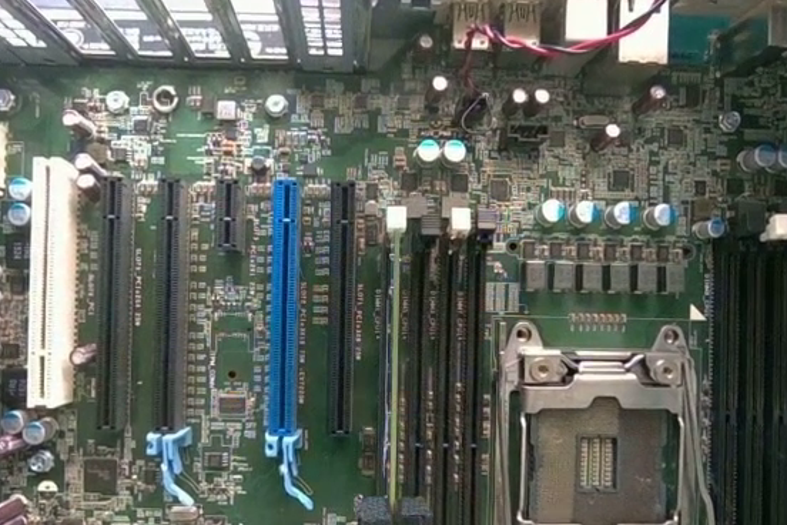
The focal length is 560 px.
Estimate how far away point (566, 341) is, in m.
0.211
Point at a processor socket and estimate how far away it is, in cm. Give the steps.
Position in the image: (596, 450)
Edges: (519, 466), (702, 453)
Span in pixels = sqrt((702 - 519)**2 + (466 - 453)**2) = 183 px
Actual span ~ 7.0 cm
Distance from the camera = focal length * actual span / span in pixels = 560 * 7.0 / 183 = 21.4 cm
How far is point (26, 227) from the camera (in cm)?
20.4
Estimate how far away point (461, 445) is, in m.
0.207
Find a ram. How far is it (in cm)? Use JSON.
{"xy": [394, 371], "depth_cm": 20.5}
